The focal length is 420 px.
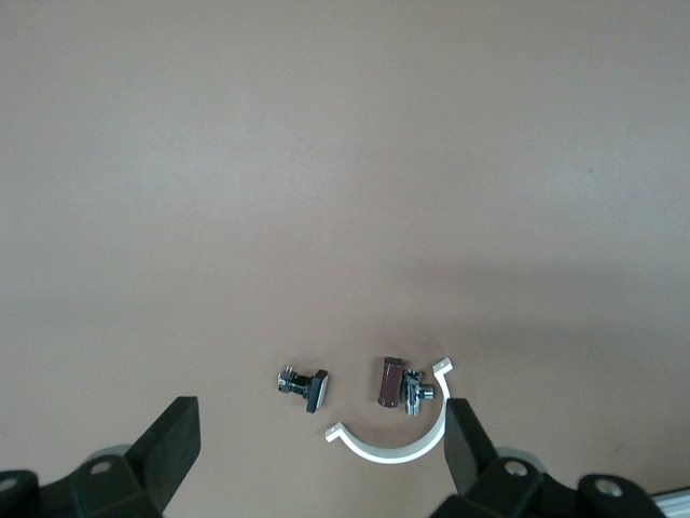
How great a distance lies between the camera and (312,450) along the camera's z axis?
0.592 m

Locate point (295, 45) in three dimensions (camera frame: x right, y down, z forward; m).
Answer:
(-0.066, -0.275, 0.525)

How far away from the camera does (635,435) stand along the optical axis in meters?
0.571

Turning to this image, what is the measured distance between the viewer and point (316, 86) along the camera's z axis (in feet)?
1.740

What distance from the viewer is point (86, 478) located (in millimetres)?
100

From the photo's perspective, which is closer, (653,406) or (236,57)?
(236,57)

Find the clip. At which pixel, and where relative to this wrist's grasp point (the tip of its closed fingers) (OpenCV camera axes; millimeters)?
[394, 455], offset (73, 201, 407)

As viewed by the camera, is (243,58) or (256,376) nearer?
(243,58)

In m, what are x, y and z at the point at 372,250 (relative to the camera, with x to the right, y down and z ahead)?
(0.032, -0.017, 0.554)

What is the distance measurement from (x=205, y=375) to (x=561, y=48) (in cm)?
63.2

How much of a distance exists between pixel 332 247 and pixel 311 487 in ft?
1.140

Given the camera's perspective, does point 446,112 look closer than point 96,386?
Yes

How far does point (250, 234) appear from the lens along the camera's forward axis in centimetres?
55.7

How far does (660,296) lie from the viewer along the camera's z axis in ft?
1.791

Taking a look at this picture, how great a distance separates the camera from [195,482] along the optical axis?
0.605m

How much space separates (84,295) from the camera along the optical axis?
0.576m

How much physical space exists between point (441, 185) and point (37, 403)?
64.8cm

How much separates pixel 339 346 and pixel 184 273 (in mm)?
232
